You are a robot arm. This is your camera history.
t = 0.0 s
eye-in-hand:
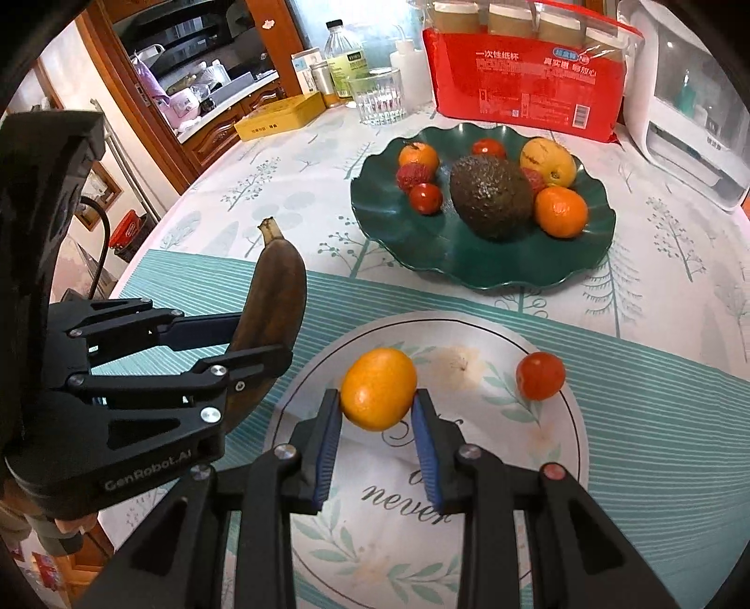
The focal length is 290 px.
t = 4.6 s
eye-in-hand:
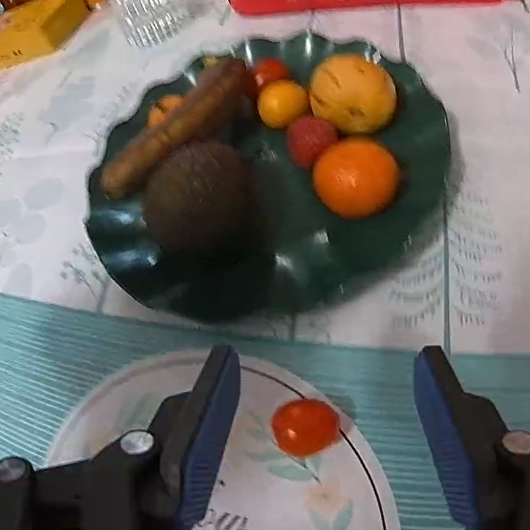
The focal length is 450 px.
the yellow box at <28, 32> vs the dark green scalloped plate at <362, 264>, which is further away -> yellow box
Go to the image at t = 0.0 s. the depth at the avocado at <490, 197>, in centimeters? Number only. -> 16.7
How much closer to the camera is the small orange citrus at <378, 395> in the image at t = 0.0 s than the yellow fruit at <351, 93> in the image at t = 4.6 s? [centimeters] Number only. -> 15.0
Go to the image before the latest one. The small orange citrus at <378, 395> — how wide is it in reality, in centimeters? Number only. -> 3.0
